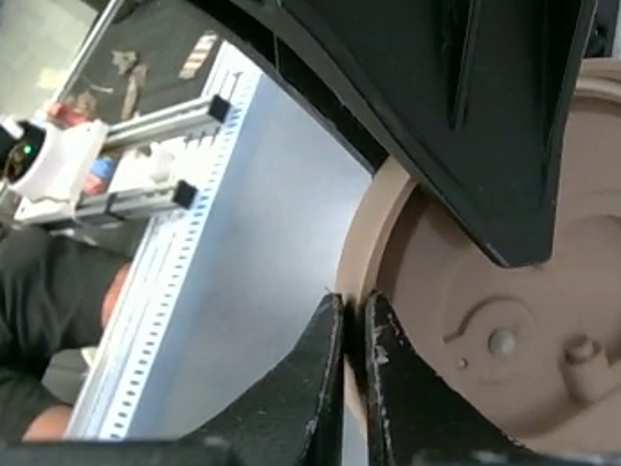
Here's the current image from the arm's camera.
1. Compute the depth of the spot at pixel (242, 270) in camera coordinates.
Somewhere near 71.3cm.
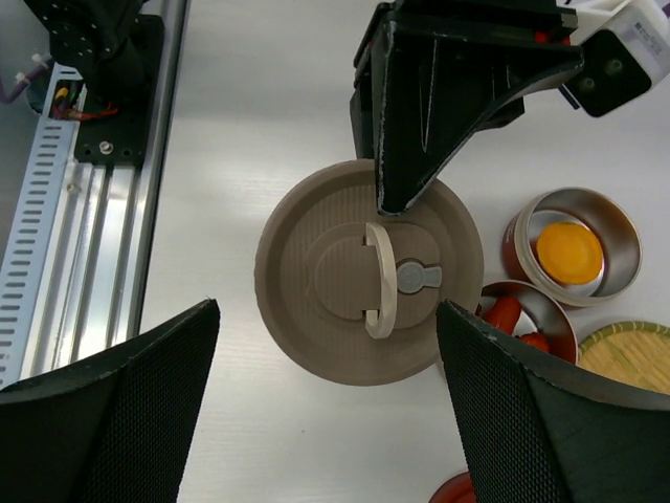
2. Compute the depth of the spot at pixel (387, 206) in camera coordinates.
Somewhere near 18.4cm.
